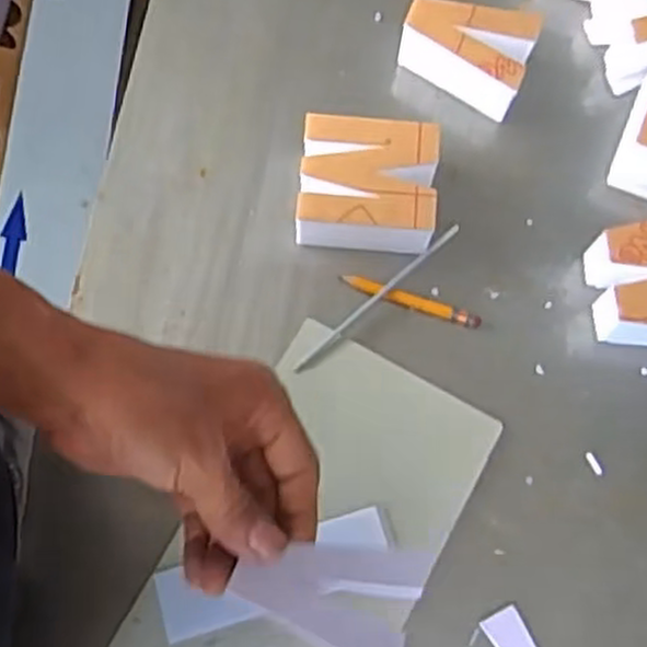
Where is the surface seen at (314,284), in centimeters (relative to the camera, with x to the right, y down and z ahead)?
(-0.6, -2.5, 52.7)

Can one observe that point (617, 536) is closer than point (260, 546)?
No

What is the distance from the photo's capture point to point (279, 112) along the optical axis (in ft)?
1.862

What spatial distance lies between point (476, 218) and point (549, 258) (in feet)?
0.177

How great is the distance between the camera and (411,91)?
57.4 centimetres

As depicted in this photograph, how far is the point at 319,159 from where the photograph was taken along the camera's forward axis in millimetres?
507

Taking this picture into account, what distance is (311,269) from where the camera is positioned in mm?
530

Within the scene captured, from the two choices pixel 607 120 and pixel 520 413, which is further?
pixel 607 120

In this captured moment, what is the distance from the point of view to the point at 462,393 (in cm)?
51.0

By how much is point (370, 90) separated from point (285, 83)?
0.059 meters

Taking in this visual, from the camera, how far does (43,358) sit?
326 mm

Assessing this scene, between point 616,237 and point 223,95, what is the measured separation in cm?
27.3

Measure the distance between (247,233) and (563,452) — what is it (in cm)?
24.0

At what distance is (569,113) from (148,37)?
29.3cm

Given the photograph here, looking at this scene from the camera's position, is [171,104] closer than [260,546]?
No

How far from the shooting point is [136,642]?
1.510ft

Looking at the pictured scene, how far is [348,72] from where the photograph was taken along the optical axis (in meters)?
0.579

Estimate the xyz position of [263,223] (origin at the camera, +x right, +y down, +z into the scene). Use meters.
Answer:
(-0.039, -0.064, 0.540)

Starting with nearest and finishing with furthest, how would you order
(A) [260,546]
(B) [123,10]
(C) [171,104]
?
(A) [260,546]
(C) [171,104]
(B) [123,10]

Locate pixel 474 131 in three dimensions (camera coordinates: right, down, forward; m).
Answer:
(0.101, -0.129, 0.560)

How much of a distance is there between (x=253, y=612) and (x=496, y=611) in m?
0.139

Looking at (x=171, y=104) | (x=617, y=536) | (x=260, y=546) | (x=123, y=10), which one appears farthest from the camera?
(x=123, y=10)

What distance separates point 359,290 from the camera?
1.721 ft
